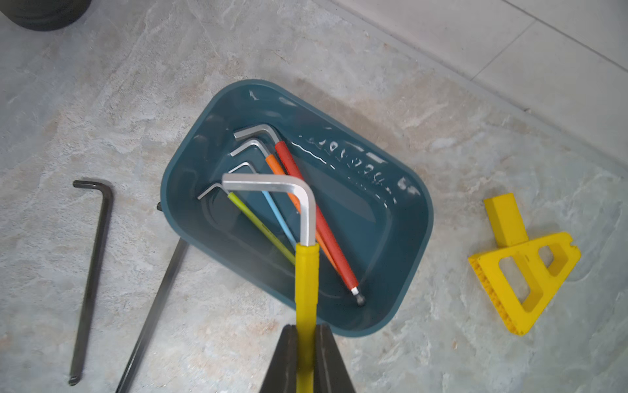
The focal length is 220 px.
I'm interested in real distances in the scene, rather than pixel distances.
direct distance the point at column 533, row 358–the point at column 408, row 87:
35.7cm
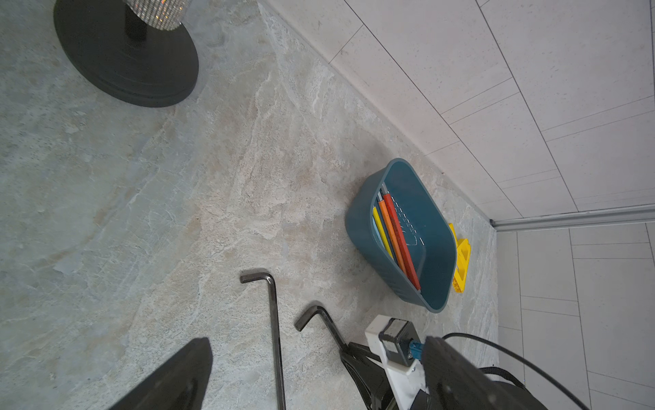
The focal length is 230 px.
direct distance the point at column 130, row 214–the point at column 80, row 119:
8.6cm
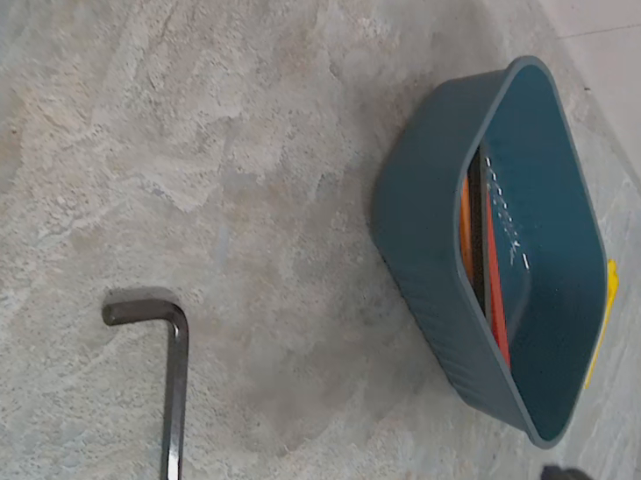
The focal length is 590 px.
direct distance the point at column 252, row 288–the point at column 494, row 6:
30.6cm
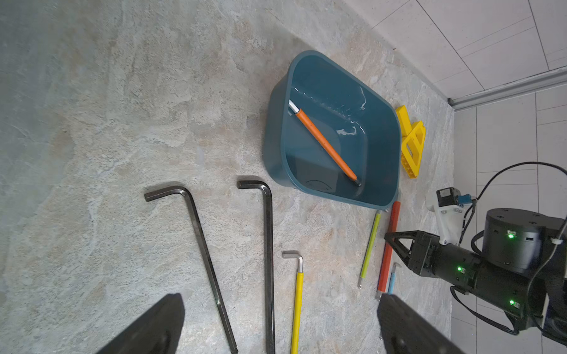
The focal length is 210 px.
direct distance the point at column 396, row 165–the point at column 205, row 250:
31.9cm
